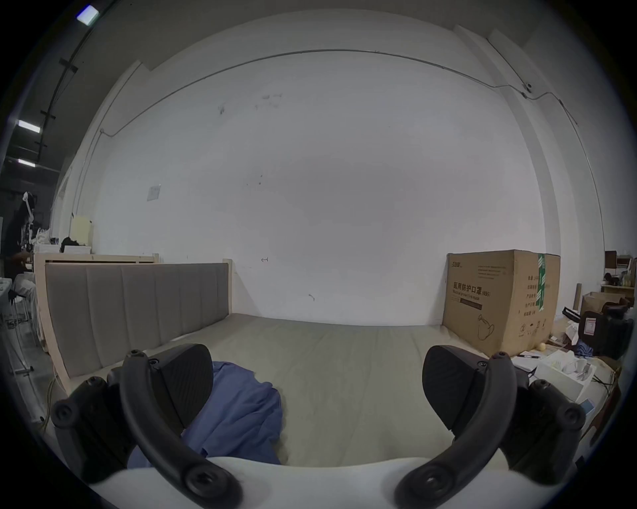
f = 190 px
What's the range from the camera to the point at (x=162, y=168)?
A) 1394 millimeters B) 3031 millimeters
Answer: A
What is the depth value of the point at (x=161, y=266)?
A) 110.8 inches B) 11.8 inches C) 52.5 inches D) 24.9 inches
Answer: D
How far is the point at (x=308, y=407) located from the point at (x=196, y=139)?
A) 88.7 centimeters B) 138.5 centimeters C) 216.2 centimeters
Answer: C
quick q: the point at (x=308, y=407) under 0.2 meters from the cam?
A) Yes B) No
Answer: B
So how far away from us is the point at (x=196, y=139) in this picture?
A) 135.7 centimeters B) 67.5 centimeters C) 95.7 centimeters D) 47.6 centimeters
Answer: A
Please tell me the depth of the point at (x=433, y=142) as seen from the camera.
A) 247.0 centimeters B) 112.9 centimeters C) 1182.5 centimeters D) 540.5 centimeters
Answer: B
